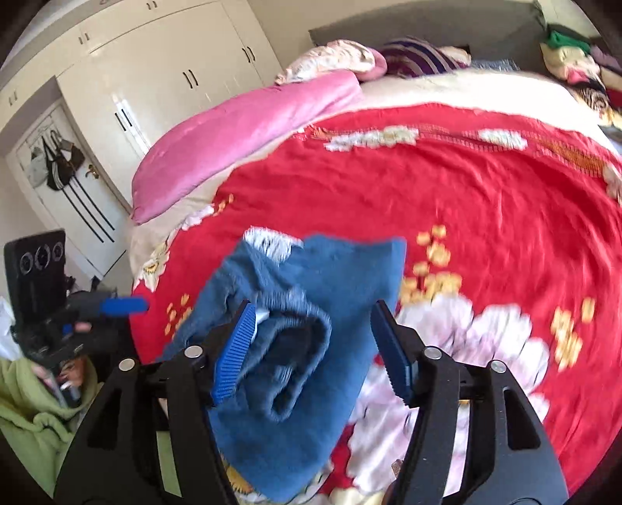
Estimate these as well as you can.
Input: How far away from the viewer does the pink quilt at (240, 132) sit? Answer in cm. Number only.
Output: 73.6
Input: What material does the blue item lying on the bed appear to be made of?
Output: Denim fabric
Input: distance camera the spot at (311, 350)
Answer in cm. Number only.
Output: 15.8
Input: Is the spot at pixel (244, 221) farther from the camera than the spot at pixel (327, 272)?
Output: Yep
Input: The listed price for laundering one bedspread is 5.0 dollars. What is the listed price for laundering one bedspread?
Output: The listed price for laundering one bedspread is 5.0 dollars.
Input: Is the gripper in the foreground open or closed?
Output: Open
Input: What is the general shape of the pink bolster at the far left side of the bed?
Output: Long and cylindrical
